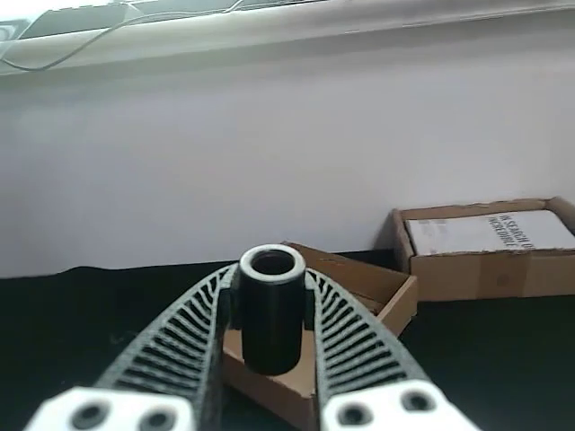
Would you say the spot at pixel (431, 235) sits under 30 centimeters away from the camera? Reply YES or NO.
NO
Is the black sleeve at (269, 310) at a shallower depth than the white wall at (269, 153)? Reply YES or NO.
YES
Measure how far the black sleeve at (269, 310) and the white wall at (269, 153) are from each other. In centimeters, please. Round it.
35 centimeters
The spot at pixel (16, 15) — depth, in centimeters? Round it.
43 centimeters
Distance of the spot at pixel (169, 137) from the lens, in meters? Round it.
0.46 meters
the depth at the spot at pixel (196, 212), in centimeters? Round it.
49 centimeters
